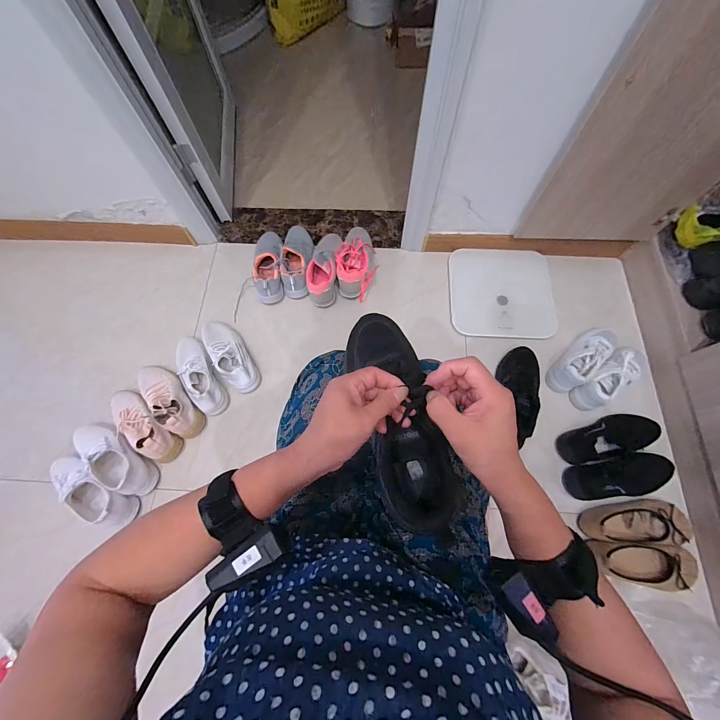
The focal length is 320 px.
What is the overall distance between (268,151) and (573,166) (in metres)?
1.070

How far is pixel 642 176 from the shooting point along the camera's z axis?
0.745m

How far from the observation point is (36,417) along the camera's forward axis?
90.6 cm

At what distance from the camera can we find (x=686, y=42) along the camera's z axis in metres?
0.504

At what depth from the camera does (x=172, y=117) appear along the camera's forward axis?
781 mm

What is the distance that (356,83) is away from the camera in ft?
4.516

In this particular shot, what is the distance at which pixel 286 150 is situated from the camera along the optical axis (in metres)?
1.257

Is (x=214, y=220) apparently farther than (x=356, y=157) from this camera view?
No

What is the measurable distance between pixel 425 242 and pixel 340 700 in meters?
1.017

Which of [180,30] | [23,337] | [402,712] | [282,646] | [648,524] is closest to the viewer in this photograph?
[402,712]

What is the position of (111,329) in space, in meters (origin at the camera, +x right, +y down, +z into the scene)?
(-0.795, -0.099, 1.026)

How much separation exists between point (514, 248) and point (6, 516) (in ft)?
5.240

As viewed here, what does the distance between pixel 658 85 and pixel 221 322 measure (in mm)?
1082

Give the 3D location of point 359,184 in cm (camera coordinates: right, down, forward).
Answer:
(-0.2, -63.9, 116.3)

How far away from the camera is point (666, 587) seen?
703 mm

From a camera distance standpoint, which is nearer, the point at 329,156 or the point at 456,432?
the point at 456,432

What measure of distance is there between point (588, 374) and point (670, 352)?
234 mm

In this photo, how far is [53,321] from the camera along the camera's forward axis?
1024mm

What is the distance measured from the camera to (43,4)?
20.63 inches

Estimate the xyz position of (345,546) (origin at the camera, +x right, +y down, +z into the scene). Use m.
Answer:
(-0.018, 0.230, 0.396)

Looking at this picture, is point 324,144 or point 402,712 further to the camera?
point 324,144

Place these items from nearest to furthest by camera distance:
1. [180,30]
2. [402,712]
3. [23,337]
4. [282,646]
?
[402,712] → [282,646] → [180,30] → [23,337]

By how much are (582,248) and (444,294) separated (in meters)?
0.461
